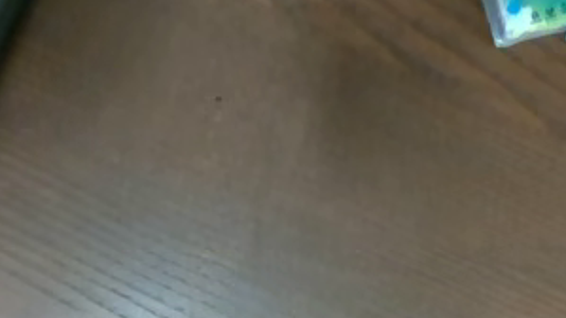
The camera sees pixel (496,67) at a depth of 12.8 in.
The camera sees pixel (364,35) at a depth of 12.8 in.
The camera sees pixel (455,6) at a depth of 12.9 in.
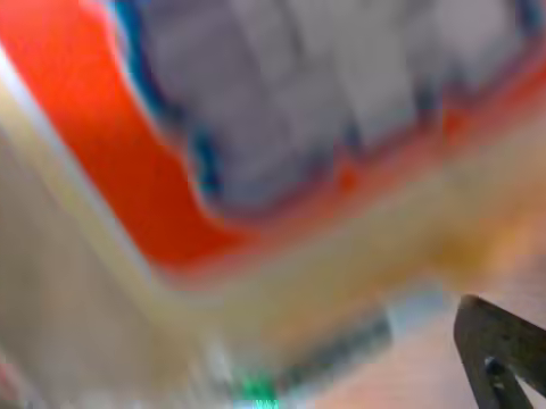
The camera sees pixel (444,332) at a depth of 5.5 in.
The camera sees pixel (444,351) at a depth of 5.8 in.
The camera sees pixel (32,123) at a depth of 2.8 in.
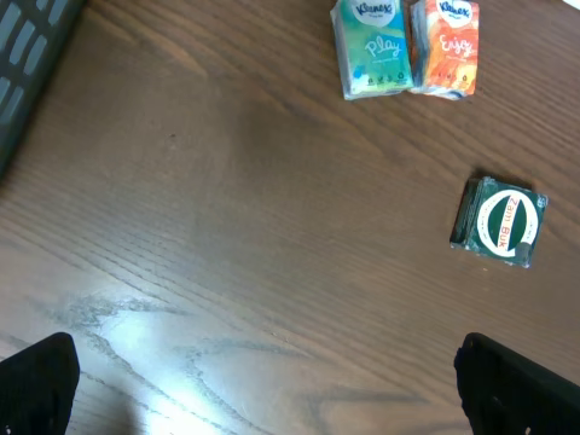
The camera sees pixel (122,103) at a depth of 11.9 in.
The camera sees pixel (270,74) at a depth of 12.7 in.
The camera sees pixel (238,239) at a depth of 12.7 in.
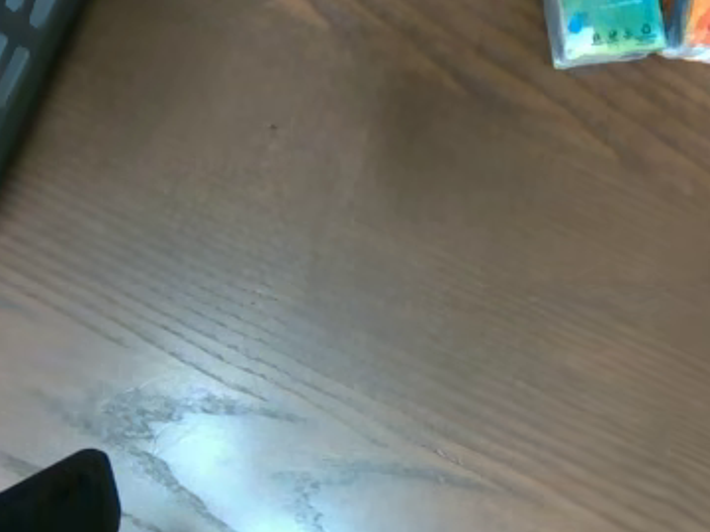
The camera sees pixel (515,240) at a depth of 12.7 in.
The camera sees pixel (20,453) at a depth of 12.8 in.
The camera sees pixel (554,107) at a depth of 12.6 in.
